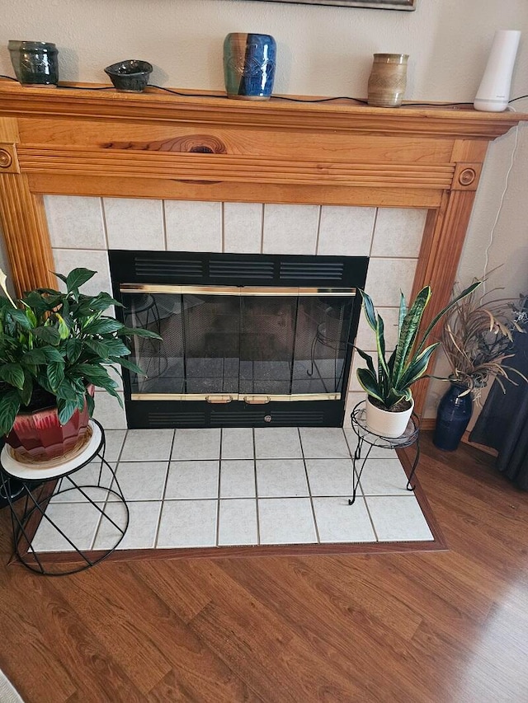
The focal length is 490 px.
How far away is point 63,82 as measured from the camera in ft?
5.24

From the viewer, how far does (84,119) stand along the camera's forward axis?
1.59 m

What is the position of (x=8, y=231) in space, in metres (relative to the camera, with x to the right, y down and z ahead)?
(-0.90, -0.42, 1.74)

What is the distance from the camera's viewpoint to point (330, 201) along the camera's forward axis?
1785 millimetres

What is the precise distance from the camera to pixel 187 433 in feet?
7.24

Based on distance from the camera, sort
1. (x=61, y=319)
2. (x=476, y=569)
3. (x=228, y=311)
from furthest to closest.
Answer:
(x=228, y=311)
(x=476, y=569)
(x=61, y=319)

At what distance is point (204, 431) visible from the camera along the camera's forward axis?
2.23m

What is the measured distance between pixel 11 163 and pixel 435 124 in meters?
1.41

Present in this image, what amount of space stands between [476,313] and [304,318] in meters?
0.67

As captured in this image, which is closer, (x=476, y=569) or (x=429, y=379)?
(x=476, y=569)

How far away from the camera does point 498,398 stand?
6.72ft

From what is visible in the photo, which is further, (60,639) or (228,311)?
(228,311)

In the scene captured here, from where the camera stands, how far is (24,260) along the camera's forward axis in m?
1.79

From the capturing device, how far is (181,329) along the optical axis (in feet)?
6.77

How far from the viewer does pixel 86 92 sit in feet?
4.91

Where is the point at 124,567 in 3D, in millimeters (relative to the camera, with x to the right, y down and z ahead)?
(-461, 717, 1629)

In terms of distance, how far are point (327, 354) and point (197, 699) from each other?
52.3 inches

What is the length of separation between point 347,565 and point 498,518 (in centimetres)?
64

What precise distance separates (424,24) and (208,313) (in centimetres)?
126

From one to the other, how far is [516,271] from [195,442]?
1.49 metres

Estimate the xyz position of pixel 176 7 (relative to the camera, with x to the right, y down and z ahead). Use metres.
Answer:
(-0.27, -1.07, 1.53)

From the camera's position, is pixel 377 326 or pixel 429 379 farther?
pixel 429 379

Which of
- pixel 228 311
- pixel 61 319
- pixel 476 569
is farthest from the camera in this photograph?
pixel 228 311
